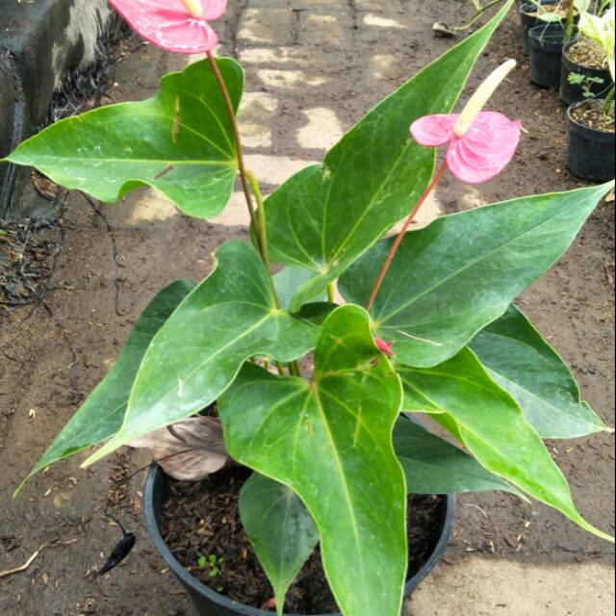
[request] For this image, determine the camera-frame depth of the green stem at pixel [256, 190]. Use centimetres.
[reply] 80.0 centimetres
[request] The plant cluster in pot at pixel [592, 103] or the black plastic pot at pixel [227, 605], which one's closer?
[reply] the black plastic pot
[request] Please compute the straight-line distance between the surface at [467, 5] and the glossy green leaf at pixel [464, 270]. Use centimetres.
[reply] 169.0 centimetres
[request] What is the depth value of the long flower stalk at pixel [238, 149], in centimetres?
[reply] 79.8 centimetres
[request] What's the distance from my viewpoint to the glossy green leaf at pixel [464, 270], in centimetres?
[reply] 83.7 centimetres
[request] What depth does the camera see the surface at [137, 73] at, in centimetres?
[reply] 199.2 centimetres
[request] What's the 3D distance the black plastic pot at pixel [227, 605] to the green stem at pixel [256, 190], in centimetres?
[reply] 33.9 centimetres
